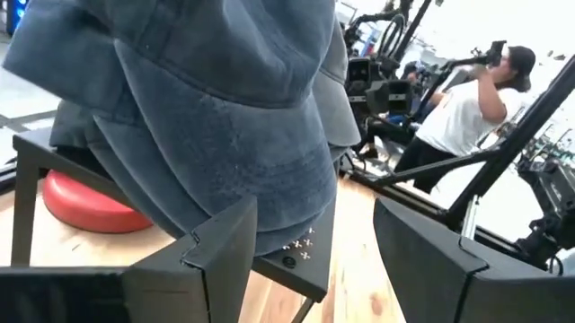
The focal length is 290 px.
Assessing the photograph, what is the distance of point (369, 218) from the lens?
0.63 metres

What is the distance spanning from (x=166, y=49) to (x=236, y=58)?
1.42 inches

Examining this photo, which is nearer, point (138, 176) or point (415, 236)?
point (415, 236)

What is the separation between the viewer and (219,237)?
0.234 feet

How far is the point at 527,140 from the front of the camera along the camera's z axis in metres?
0.67

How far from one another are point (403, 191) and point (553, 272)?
1.464 feet

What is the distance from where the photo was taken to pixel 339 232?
0.53m

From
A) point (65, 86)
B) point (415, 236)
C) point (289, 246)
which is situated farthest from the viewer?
point (289, 246)

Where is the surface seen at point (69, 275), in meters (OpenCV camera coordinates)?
(-0.026, 0.013, 0.033)

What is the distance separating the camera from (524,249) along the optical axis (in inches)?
31.51

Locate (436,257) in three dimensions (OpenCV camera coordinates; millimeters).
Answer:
(35, 22, 68)

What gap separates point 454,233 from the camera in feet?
0.25

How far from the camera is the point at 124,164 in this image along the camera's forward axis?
0.570 ft

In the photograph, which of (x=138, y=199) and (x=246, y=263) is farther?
(x=138, y=199)

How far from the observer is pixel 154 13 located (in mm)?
141

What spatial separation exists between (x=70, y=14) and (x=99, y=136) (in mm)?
71

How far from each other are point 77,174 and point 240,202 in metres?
0.15

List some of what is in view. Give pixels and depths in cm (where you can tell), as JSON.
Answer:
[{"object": "person", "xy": [458, 108]}, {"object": "blue hat", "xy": [216, 117], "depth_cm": 16.9}]
